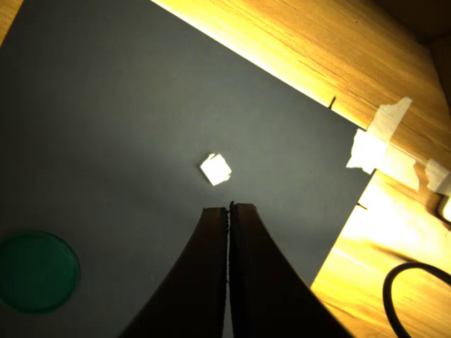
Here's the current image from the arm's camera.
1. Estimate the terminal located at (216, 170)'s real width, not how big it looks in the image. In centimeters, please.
2.3
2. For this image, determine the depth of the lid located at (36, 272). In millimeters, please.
368
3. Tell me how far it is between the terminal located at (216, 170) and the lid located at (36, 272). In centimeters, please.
17.7
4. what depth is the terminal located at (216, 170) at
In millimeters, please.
381
